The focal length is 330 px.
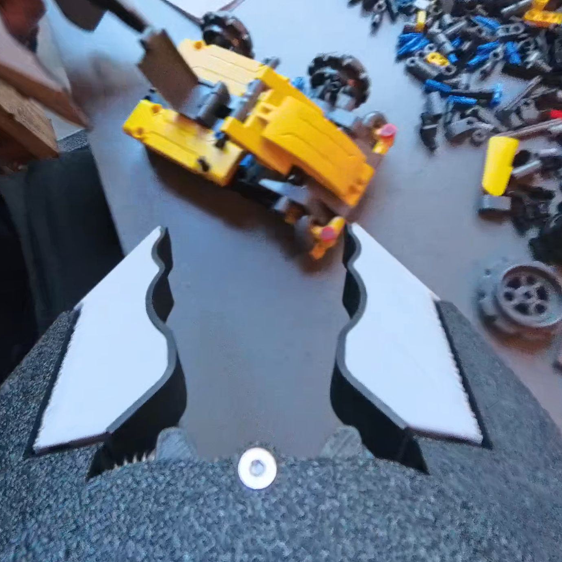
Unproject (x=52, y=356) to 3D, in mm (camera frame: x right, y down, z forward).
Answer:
(-53, 17, 73)

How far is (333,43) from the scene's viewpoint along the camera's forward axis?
0.732 ft

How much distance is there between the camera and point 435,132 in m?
0.196

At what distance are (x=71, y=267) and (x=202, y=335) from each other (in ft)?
0.609

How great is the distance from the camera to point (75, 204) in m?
0.301

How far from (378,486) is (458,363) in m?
0.038

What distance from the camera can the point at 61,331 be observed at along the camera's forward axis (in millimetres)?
79

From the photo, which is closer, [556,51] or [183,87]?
[183,87]

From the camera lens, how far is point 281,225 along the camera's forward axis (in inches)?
7.61

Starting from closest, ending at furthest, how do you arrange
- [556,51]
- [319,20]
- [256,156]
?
[256,156], [556,51], [319,20]

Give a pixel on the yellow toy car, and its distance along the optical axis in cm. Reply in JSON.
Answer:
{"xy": [250, 139], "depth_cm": 15.1}

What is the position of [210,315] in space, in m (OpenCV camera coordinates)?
(-0.040, 0.018, 0.182)

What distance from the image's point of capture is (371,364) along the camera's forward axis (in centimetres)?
7.7

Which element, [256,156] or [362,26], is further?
[362,26]

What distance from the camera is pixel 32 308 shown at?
0.266m

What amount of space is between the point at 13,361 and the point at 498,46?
406 mm

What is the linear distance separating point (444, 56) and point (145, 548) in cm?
27.6

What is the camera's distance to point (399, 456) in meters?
0.069
